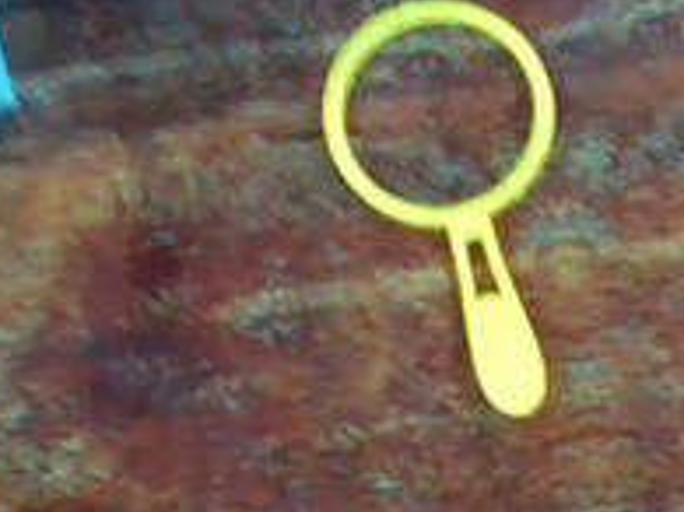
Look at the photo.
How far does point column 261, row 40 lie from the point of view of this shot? 420 mm
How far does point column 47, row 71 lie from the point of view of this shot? 421 mm
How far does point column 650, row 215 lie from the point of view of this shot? 416 mm
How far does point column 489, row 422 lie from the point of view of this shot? 417 mm
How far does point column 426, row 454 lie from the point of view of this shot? 417 mm
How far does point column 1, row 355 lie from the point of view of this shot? 419 mm
